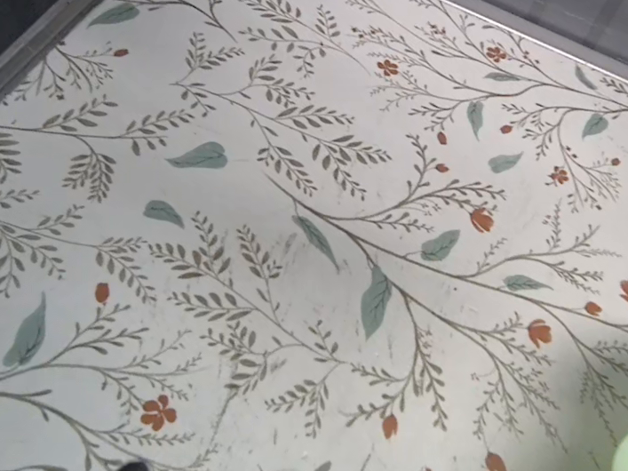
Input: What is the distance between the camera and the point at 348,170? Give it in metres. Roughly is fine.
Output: 0.38 m
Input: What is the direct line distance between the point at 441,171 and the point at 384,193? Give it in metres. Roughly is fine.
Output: 0.04 m
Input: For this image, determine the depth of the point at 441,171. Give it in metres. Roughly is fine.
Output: 0.38 m
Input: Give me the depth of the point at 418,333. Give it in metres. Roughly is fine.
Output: 0.33 m
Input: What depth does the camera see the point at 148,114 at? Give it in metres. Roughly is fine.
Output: 0.38 m
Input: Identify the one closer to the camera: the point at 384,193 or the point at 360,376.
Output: the point at 360,376
